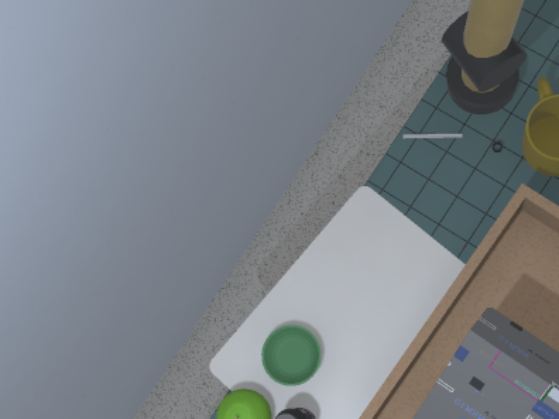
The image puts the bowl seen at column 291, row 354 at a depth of 3.9 ft.
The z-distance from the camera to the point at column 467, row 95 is 3.9 ft.
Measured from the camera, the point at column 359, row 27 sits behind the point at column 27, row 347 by 1.6 ft.
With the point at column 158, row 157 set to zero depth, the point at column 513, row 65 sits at -1.0 ft.
